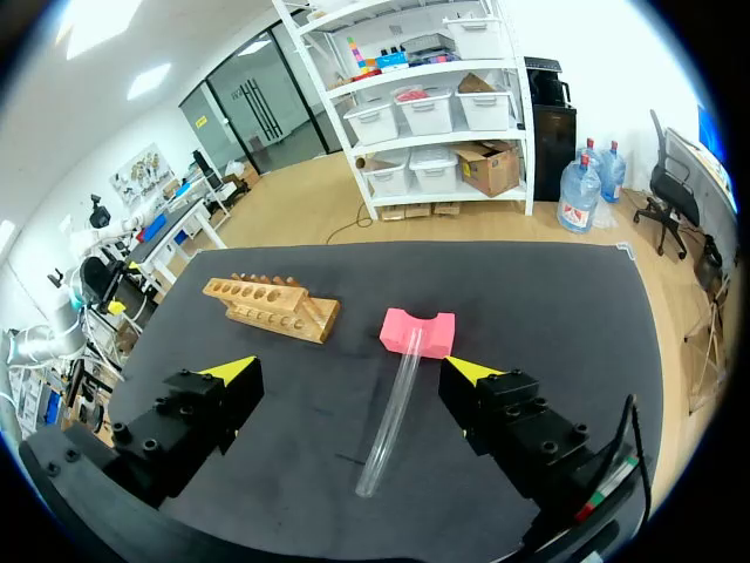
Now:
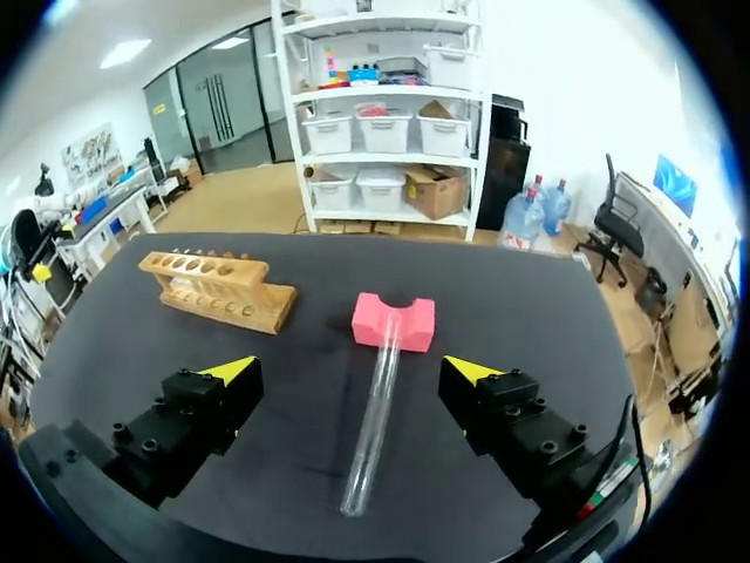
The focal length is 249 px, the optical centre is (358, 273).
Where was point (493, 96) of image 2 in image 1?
[527, 60]
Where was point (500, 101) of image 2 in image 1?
[536, 64]
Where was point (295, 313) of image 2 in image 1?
[339, 324]
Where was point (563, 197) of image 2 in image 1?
[617, 161]
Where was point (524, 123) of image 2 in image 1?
[564, 85]
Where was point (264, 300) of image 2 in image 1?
[311, 314]
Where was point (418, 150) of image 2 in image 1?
[465, 128]
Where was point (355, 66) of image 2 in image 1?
[383, 50]
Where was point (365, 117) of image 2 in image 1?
[404, 102]
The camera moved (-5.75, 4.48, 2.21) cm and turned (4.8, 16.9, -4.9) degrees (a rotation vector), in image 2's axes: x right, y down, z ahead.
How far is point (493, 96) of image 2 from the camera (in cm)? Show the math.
Same point in image 1: (527, 60)
Lens distortion: too large to triangulate
Estimated depth ≈ 120.1 cm
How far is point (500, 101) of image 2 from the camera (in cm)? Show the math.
Same point in image 1: (536, 64)
Lens distortion: too large to triangulate
Estimated depth ≈ 118.9 cm
